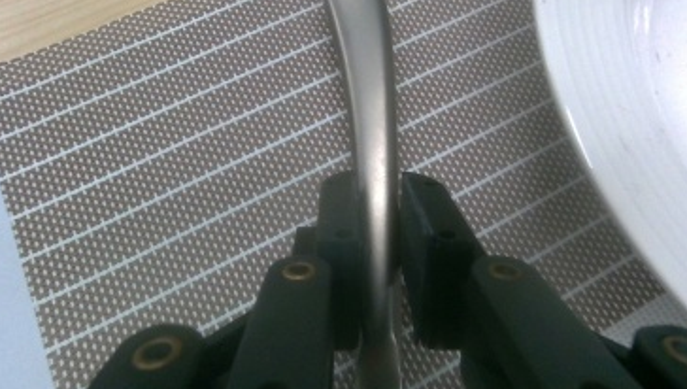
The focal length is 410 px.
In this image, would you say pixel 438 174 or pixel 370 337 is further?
pixel 438 174

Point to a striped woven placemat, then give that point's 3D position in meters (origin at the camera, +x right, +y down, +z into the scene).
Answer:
[157,172], at (-0.053, -0.006, 0.116)

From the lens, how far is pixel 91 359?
10.2 centimetres

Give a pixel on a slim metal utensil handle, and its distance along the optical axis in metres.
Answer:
(367, 104), 0.096 metres

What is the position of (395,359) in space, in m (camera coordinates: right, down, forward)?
(0.011, 0.035, 0.087)

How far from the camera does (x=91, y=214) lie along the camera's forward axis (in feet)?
0.37

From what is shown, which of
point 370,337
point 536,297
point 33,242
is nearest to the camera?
point 536,297

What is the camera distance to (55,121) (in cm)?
11.8

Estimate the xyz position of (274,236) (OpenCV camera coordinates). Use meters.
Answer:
(-0.019, 0.012, 0.113)

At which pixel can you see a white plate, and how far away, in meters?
(636, 144), 0.090 meters

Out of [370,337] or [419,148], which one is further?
[419,148]

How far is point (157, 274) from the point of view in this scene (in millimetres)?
108

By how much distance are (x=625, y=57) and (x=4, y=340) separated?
0.17 metres

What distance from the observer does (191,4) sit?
129 mm

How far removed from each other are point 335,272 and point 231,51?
8.5 cm

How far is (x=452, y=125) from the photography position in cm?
12.3

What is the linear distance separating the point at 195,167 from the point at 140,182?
0.02 meters

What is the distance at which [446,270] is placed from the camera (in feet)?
0.24

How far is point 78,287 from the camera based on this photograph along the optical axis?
107 millimetres

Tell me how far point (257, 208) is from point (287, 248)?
1.4 cm
